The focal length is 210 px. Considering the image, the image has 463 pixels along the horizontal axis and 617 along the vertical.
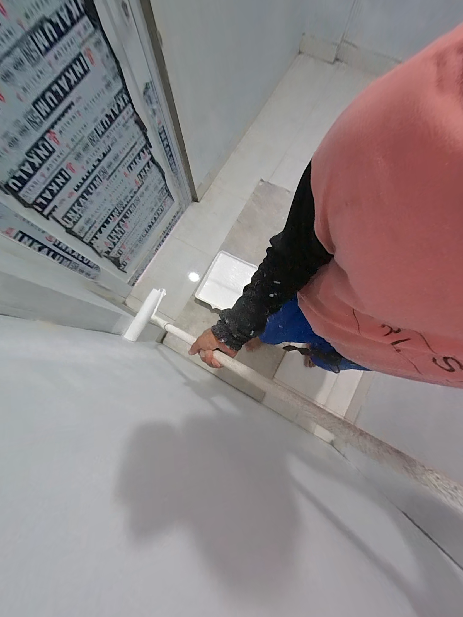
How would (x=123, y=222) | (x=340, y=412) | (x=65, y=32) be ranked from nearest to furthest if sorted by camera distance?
(x=65, y=32) < (x=123, y=222) < (x=340, y=412)

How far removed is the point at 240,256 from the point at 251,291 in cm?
101.2

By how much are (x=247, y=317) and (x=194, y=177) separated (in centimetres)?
127.4

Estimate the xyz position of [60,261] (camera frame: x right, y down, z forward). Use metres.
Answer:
(-0.687, -0.187, 0.850)

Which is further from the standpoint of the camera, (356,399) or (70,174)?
(356,399)

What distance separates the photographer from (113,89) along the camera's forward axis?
735 mm

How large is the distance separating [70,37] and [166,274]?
104.7 centimetres

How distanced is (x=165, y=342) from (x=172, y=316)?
164 millimetres

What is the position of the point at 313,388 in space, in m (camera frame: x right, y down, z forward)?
(0.503, 0.495, 1.292)

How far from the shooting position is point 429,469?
0.192m

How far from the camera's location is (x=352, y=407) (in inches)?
47.53

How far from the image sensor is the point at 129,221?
1.097m

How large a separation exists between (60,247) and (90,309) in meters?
0.395

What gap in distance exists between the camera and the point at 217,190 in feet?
4.843

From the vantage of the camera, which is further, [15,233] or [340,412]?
[340,412]

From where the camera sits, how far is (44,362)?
34.0 centimetres

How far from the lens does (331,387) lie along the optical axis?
4.178 ft

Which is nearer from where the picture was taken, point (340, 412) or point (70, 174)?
point (70, 174)

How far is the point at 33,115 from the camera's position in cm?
60.3

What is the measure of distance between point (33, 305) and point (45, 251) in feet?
1.471

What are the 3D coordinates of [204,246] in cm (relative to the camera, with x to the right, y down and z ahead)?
(-20.5, -46.0, 158.4)

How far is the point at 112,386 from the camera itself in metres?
0.400

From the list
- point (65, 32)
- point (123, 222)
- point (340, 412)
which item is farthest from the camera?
point (340, 412)
